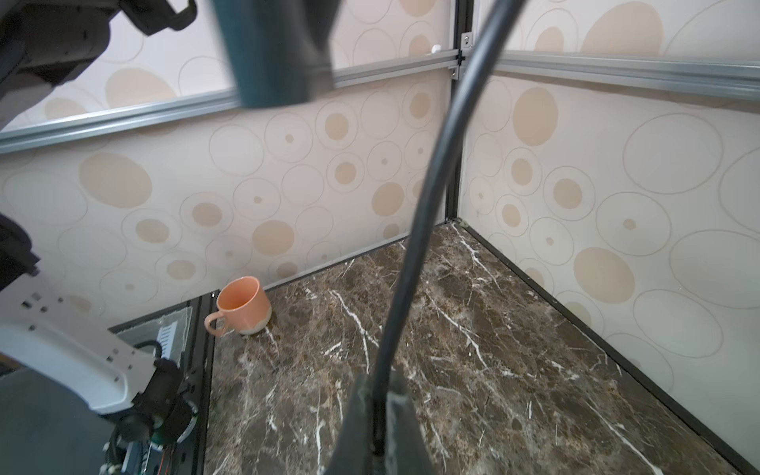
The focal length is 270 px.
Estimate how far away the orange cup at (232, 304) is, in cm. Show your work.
Physical span ≈ 10.9 cm
Edges: (224, 288), (247, 334)
Span in pixels = √((247 - 224)² + (334 - 288)²) = 51 px
Depth = focal length · physical span / span in pixels = 270 · 10.9 / 51 = 57.7 cm
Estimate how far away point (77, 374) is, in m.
0.319
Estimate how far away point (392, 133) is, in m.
0.692
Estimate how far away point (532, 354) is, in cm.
50.3
